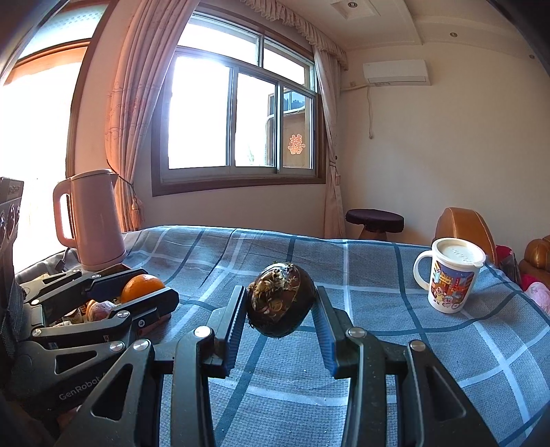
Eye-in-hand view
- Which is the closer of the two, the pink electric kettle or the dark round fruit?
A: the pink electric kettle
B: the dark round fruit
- B
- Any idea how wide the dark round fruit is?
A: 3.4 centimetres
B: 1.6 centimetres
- A
